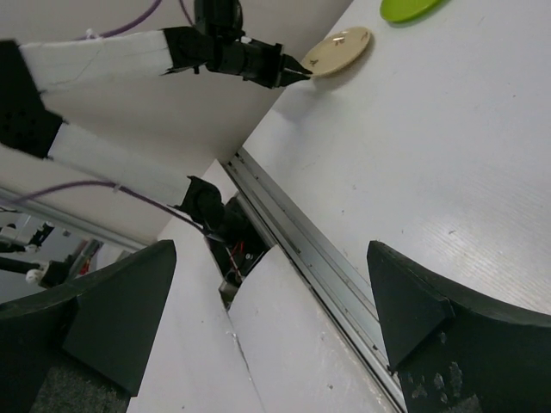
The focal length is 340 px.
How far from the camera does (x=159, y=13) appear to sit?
677 millimetres

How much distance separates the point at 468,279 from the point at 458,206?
8.5 centimetres

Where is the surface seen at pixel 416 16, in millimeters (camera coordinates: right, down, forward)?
(227, -319, 569)

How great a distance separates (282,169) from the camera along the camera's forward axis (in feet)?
2.152

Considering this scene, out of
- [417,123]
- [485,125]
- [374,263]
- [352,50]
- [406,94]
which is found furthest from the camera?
[352,50]

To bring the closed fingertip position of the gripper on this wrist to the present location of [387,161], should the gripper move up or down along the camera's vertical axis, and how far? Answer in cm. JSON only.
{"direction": "up", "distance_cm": 8.0}

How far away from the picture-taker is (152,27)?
26.88 inches

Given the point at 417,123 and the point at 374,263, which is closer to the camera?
the point at 374,263

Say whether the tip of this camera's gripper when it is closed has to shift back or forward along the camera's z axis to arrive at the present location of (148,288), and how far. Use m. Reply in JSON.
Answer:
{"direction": "back", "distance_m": 0.029}

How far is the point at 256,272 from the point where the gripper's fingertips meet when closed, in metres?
0.422

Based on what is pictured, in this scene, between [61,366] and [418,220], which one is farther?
[418,220]

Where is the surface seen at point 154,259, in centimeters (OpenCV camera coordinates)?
(-4.8, 2.1, 12.5)

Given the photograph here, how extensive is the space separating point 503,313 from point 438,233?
0.335 m

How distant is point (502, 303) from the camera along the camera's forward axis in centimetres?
8.1

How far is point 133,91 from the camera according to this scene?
72.5cm

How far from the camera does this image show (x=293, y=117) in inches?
28.07

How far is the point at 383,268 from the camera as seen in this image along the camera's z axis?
4.91 inches

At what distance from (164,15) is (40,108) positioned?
39.3 centimetres

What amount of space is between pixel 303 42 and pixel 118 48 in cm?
49.0

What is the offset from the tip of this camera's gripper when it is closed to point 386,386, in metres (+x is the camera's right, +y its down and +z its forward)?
(0.113, 0.171, 0.199)

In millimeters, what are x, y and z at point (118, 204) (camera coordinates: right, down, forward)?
(-408, 1, 833)

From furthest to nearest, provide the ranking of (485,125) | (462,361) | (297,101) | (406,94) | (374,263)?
(297,101)
(406,94)
(485,125)
(374,263)
(462,361)

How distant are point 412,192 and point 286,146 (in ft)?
1.037

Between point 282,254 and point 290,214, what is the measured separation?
78 mm

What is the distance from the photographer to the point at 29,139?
1.305ft

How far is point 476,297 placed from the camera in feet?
0.275

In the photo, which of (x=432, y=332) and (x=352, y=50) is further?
(x=352, y=50)
